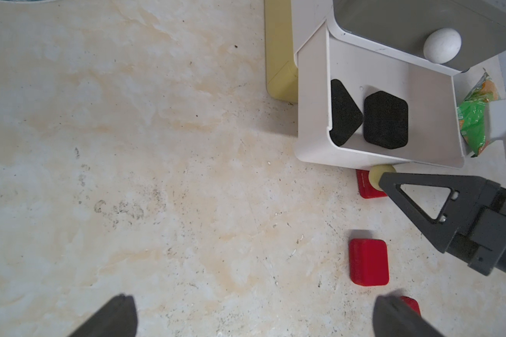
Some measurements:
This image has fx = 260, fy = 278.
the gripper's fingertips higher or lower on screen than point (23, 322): Higher.
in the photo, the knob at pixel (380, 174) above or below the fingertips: Above.
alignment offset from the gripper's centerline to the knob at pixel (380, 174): Right: 14 centimetres, then down: 5 centimetres.
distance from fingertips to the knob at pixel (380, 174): 23 centimetres.
